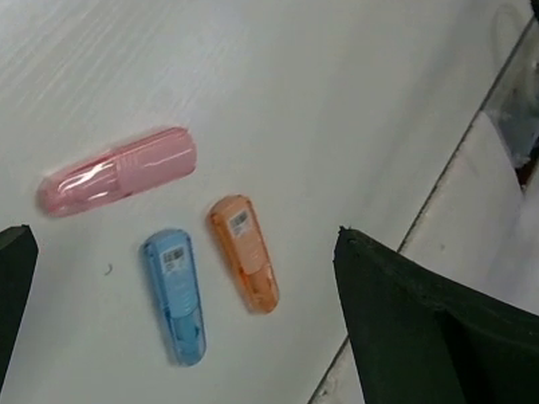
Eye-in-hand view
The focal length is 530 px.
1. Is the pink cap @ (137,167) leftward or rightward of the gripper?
left
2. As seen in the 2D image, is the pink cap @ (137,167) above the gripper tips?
yes
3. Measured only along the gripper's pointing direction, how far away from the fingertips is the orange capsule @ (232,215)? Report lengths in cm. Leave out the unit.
9.9
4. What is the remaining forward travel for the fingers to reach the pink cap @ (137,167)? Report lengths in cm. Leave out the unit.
9.7
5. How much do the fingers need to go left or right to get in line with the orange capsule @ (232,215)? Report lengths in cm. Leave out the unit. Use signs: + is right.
+2.5
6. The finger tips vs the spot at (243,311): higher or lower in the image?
higher
